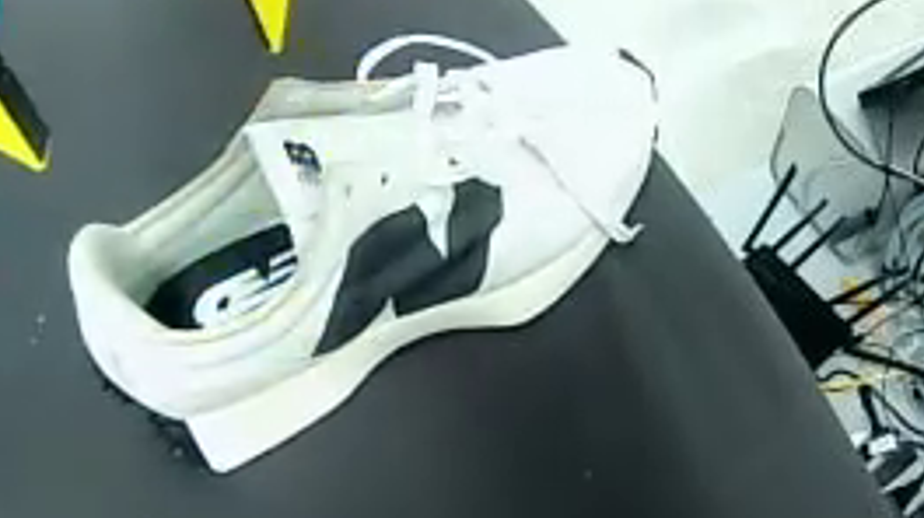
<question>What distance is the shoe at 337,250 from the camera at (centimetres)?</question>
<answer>27.1</answer>
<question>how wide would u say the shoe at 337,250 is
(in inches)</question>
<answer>5.0</answer>
